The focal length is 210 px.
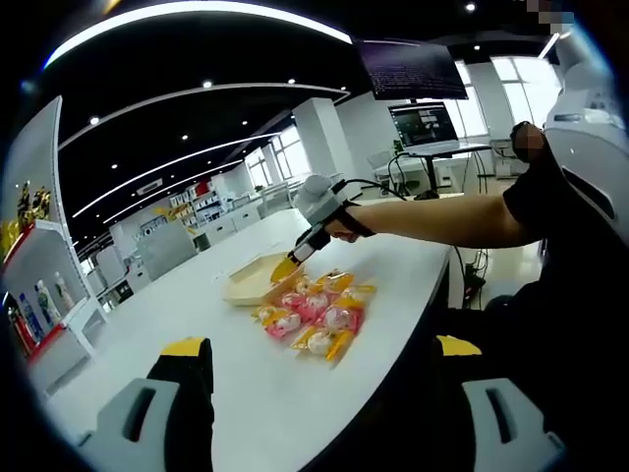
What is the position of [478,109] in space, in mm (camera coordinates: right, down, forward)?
(3045, -2542, 2556)

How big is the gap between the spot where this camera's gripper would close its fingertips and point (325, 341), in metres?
0.132

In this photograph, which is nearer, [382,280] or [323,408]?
[323,408]

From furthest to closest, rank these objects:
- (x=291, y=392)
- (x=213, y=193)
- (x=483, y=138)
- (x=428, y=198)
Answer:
(x=213, y=193), (x=483, y=138), (x=428, y=198), (x=291, y=392)

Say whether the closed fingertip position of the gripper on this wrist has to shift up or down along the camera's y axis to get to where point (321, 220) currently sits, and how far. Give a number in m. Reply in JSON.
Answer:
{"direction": "up", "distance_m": 0.085}

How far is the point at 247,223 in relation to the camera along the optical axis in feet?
8.362

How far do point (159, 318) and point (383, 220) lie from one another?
65.9cm

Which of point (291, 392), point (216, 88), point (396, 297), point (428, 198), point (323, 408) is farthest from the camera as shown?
point (216, 88)

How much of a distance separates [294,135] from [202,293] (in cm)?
522.1

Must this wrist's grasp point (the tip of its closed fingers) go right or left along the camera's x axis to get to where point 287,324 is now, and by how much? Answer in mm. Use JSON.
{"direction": "left", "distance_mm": 49}

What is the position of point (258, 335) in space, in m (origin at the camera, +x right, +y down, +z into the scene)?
(-0.104, 0.158, 0.310)

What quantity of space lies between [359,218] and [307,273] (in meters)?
0.189

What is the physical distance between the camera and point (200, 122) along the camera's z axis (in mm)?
3115

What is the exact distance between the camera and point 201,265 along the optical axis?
81.2 cm

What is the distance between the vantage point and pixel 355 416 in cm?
14.8

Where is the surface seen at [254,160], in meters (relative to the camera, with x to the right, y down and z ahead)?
(-1.843, -2.179, 5.199)

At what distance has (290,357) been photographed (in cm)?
25.0

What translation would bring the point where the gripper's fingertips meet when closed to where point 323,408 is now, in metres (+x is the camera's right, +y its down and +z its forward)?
(0.005, 0.125, 0.041)

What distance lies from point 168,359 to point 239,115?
4804 millimetres

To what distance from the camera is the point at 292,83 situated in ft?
9.587

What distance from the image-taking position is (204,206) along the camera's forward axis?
17.464 ft

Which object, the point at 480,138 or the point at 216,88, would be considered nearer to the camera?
the point at 216,88

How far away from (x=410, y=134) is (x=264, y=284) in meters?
0.888

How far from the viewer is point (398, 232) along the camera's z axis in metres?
0.339

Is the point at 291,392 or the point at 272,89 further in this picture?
the point at 272,89

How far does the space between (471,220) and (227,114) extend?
4538 millimetres

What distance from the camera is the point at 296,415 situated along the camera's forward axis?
6.39 inches
